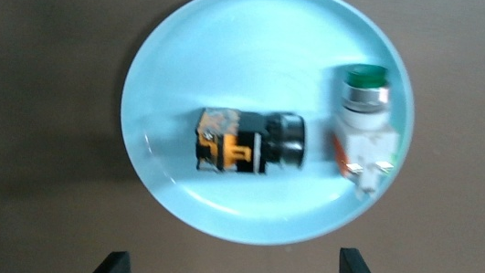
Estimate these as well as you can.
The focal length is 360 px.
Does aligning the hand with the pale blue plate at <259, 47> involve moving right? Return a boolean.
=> True
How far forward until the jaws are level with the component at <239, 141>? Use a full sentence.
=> To be level with the component at <239, 141>, the gripper must still advance 5.2 cm.
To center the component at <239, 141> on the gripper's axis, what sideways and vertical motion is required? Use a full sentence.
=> To center the component at <239, 141> on the tool axis, the gripper moves 0.2 cm to the left and 4.7 cm up.
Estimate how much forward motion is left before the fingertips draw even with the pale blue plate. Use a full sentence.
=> Looking down the gripper's axis, the fingertips are behind the pale blue plate by 6.2 cm.
